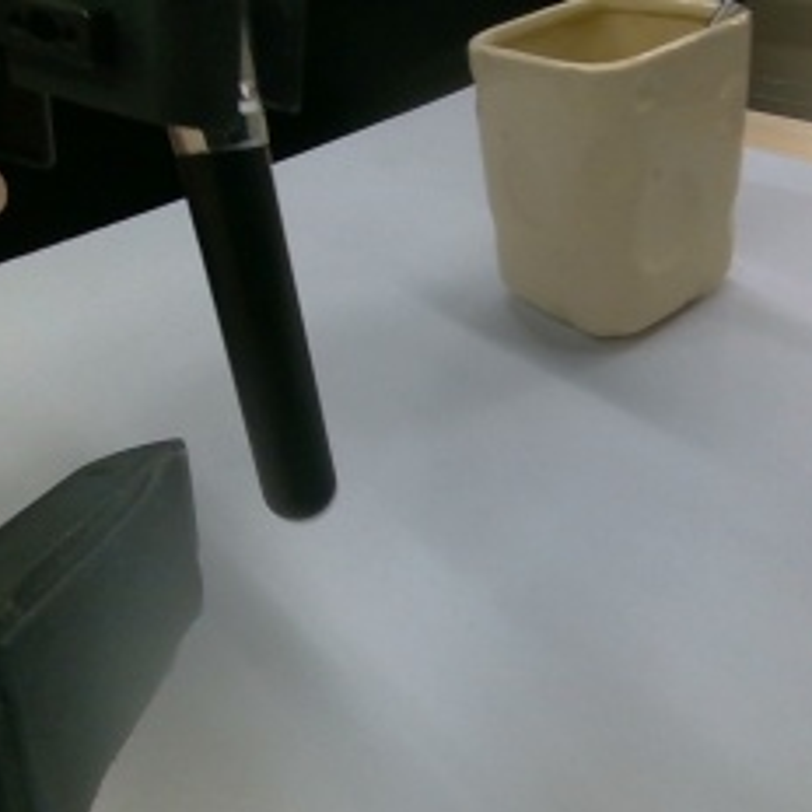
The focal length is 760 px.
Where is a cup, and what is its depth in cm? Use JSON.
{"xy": [610, 78], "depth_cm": 23.8}
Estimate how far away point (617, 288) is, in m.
0.289
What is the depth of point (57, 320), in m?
0.393
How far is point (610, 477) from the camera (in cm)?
25.2
